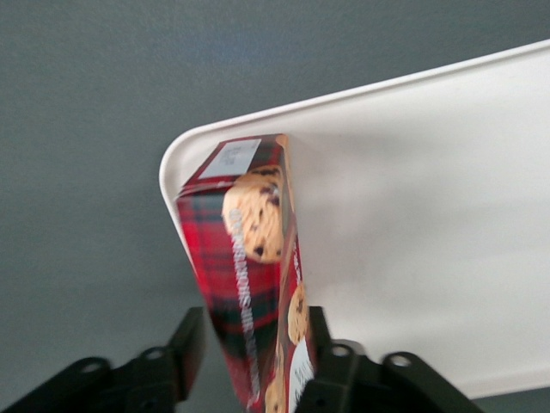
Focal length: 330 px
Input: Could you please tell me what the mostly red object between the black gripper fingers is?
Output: A box of cookies
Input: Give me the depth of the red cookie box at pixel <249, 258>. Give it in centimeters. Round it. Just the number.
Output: 11
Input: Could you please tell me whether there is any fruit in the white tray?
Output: No, there is no fruit visible in the white tray.
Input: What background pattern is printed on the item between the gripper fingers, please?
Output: It has a red and dark plaid pattern.
